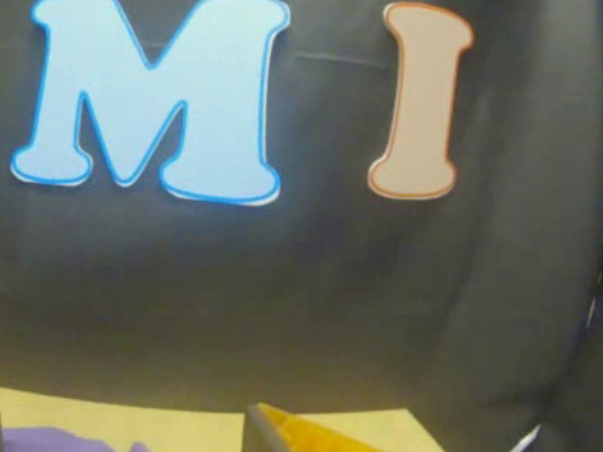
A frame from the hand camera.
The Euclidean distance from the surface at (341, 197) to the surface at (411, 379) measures 353 mm.
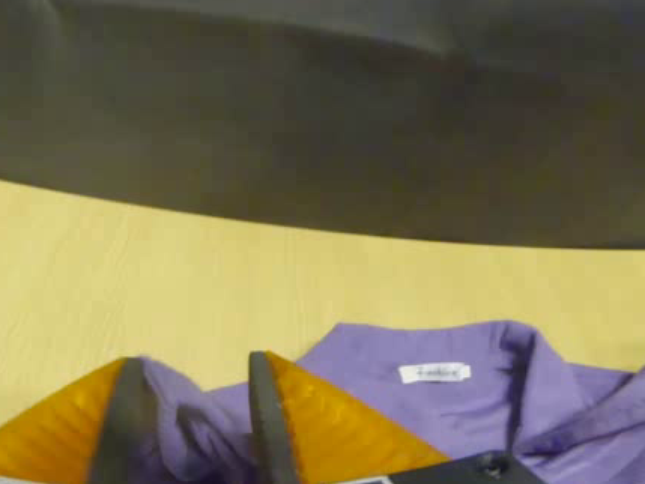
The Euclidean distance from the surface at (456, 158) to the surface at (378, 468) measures 356 mm.
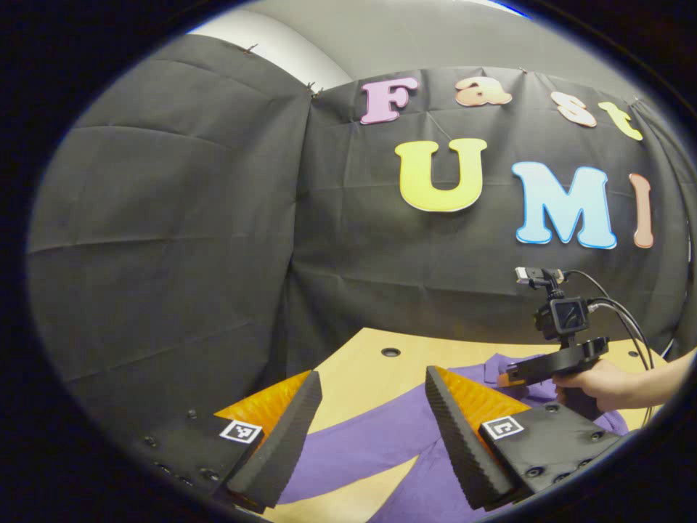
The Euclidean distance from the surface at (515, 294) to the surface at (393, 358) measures 468 mm.
